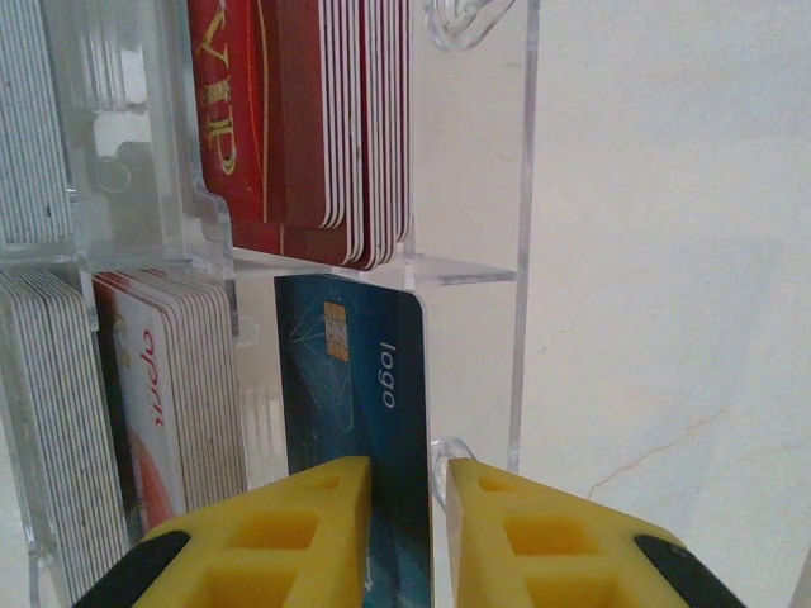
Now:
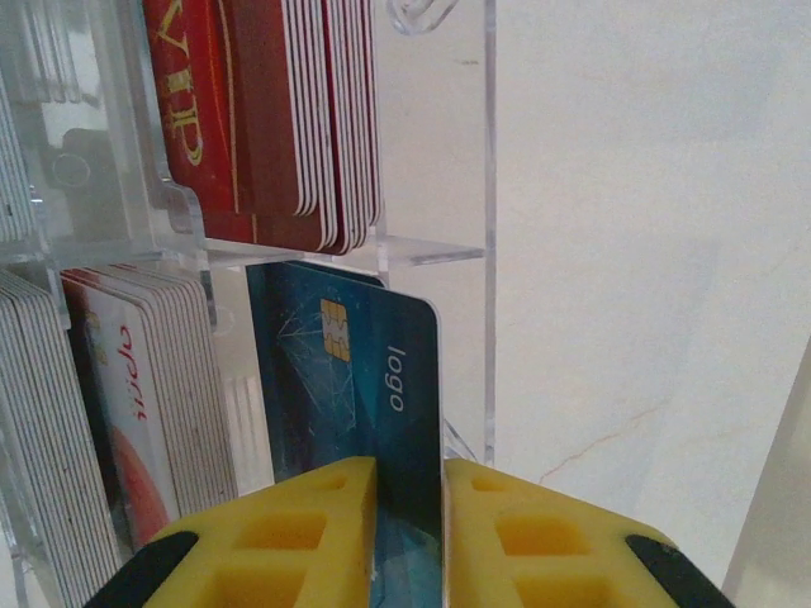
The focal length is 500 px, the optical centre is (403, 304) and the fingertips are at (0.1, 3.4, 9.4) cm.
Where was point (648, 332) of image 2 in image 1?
[703, 339]
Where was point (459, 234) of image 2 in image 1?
[490, 254]
